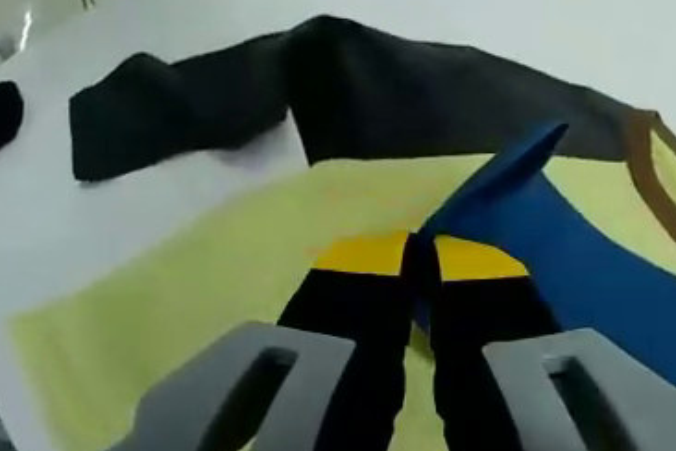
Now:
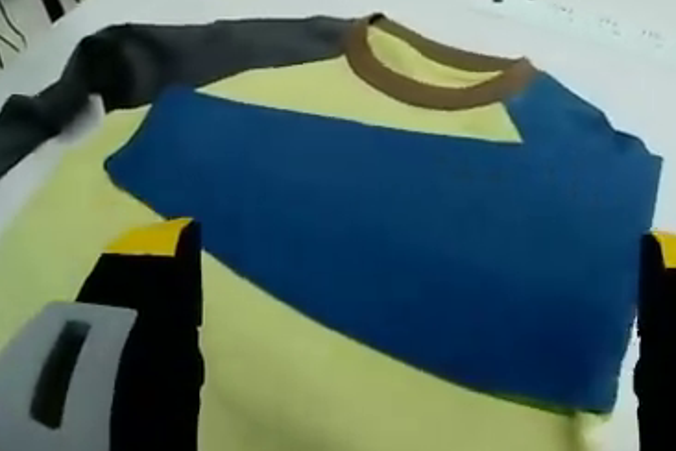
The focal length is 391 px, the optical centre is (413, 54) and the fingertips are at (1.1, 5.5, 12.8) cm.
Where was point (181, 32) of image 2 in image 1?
[424, 52]
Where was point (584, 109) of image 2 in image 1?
out of view
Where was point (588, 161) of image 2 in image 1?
out of view
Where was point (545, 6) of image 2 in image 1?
out of view
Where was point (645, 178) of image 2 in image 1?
out of view
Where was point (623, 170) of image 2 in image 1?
out of view
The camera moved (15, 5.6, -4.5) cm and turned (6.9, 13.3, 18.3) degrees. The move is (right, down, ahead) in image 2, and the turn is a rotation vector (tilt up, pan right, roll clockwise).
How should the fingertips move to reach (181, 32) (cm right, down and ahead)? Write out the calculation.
In image 1: (424, 52)
Lens distortion: too large to triangulate
Depth by eye ~ 28.6 cm
Right of the camera ~ -19.4 cm
Down from the camera ~ -1.9 cm
From the fingertips = (right, down, depth) - fingertips = (-19.4, -1.9, 28.6) - (1.1, 5.5, 12.8) = (-20.5, -7.4, 15.8) cm
Would the fingertips close on that exact spot? no
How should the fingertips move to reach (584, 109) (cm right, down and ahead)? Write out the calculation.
In image 1: out of view, so can't triangulate
Depth by eye ~ 22.9 cm
Right of the camera ~ 10.8 cm
Down from the camera ~ 3.5 cm
From the fingertips = (right, down, depth) - fingertips = (10.8, 3.5, 22.9) - (1.1, 5.5, 12.8) = (9.7, -2.0, 10.1) cm
Would the fingertips close on that exact spot? no
